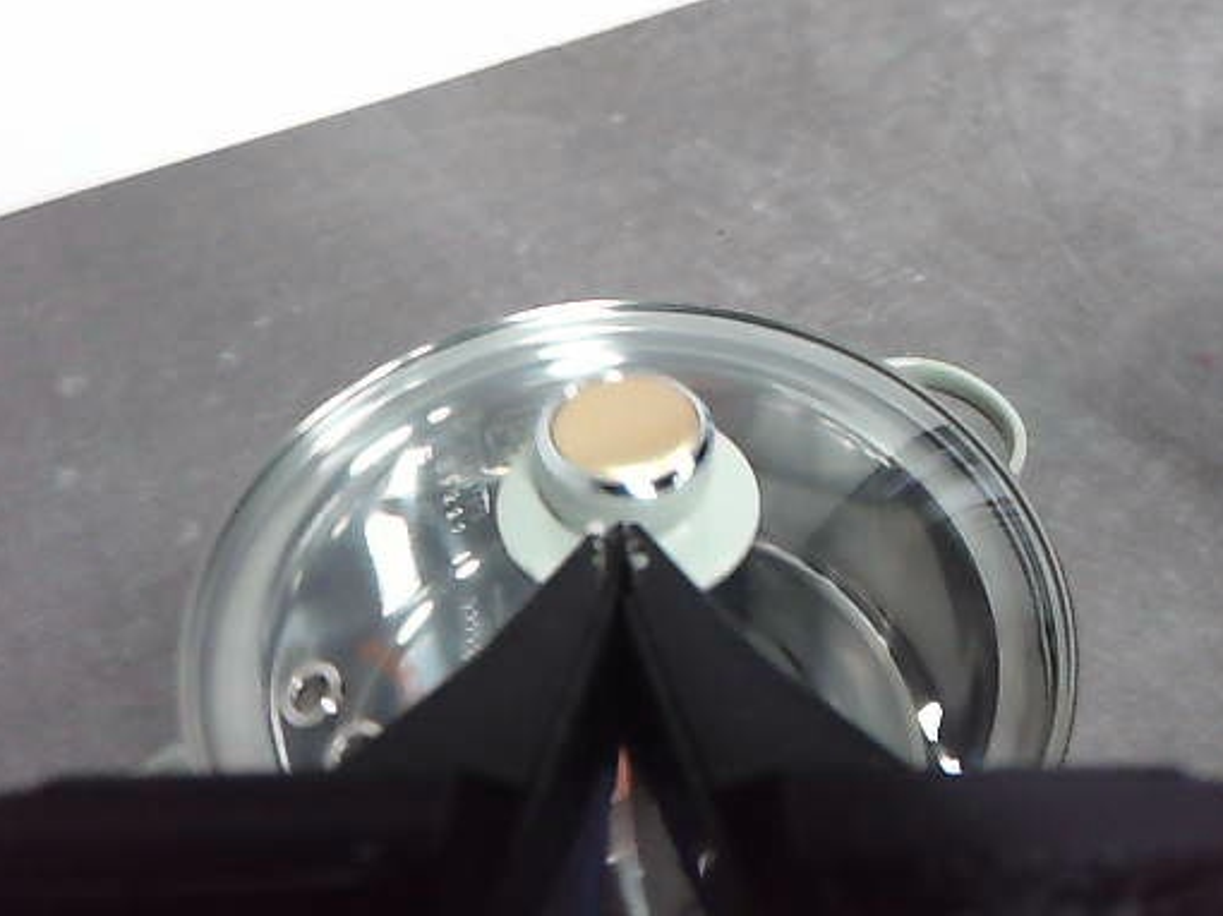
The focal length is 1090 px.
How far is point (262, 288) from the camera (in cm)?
64.5
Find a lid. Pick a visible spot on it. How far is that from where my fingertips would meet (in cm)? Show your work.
Where the fingertips would meet: at (617, 561), depth ≈ 13.3 cm
Lid: at (452, 461), depth ≈ 35.9 cm
Ahead = object depth - fingertip depth = 35.9 - 13.3 = 22.6 cm
Right of the fingertips ≈ -5.5 cm
Down from the fingertips ≈ 1.3 cm
Total distance = sqrt(ahead^2 + right^2 + down^2) = sqrt(22.6^2 + (-5.5)^2 + 1.3^2) = 23.3 cm
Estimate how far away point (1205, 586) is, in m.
0.46
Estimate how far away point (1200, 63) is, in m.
0.80
